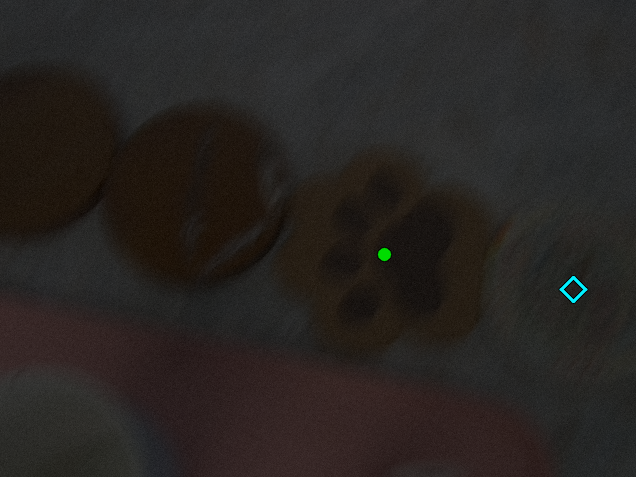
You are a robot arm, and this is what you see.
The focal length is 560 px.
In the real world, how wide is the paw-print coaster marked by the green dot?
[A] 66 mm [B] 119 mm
B
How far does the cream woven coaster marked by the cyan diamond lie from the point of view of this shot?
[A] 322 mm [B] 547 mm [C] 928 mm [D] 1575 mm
A
